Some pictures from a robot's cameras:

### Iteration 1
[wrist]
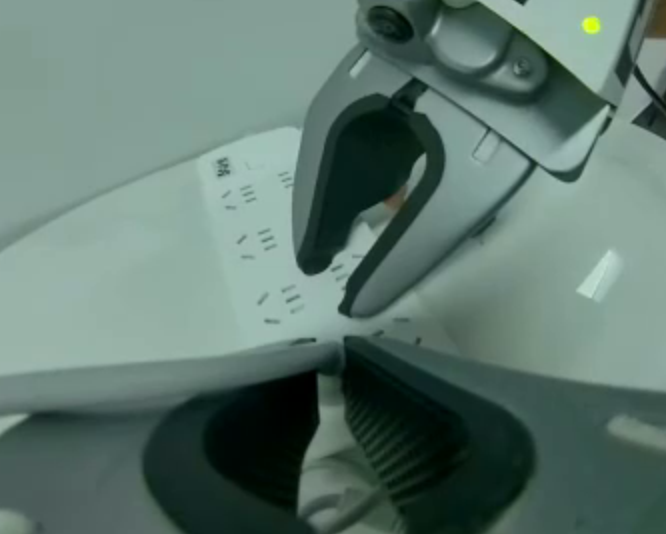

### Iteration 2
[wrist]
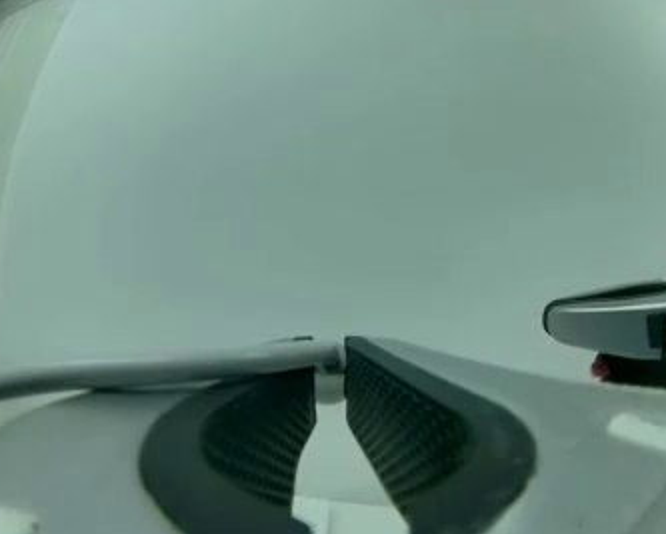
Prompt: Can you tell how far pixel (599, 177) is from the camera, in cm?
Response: 45.9 cm or so.

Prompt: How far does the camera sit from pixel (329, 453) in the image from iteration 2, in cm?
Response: 46.1 cm from the camera.

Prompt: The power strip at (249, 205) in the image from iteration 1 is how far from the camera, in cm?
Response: 18.9 cm or so.

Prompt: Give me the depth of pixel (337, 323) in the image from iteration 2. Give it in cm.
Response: Its depth is about 46.3 cm.

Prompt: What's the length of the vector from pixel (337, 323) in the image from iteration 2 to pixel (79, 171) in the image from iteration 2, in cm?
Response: Looks like 56.3 cm.

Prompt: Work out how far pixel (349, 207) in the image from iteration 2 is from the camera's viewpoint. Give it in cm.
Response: 46.3 cm from the camera.

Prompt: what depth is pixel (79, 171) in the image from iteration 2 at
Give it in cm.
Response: About 46.5 cm from the camera.

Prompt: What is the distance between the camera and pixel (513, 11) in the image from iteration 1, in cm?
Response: It's roughly 6.9 cm from the lens.

